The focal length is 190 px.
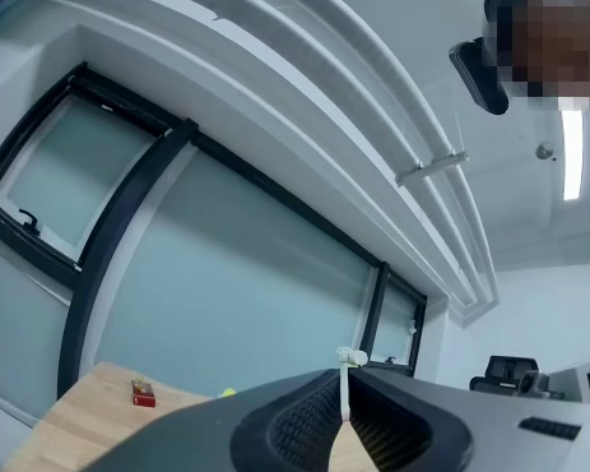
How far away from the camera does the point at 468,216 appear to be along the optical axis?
2.963 feet

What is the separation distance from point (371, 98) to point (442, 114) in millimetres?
1361

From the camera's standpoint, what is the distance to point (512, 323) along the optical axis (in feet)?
4.13

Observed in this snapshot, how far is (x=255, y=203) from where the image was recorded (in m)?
1.09

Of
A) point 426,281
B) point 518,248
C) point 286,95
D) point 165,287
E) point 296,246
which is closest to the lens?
point 165,287

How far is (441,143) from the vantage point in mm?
688

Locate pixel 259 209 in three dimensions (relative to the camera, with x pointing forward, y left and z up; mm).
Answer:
(1097, 199, 146)

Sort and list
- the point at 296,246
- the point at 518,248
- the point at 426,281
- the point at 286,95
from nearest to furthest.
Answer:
the point at 286,95
the point at 296,246
the point at 426,281
the point at 518,248

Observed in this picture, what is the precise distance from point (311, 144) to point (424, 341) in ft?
6.63

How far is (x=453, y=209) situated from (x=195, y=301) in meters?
2.53

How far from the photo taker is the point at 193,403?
0.40 meters

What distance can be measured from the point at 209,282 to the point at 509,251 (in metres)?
3.57

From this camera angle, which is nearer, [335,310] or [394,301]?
[335,310]

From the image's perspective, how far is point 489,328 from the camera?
4.854 ft

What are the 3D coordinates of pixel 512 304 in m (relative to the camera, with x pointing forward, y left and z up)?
(1.373, -2.772, -0.780)

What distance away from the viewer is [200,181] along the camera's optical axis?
0.97 metres

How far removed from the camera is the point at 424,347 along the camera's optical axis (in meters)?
1.43

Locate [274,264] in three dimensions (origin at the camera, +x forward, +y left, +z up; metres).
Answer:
(1.064, 0.115, -0.156)

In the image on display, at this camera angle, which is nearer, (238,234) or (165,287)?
(165,287)

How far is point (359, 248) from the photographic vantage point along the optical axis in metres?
1.38

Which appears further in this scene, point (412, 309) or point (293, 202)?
point (412, 309)

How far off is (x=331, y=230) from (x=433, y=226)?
0.73 metres

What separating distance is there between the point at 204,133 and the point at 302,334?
1225mm
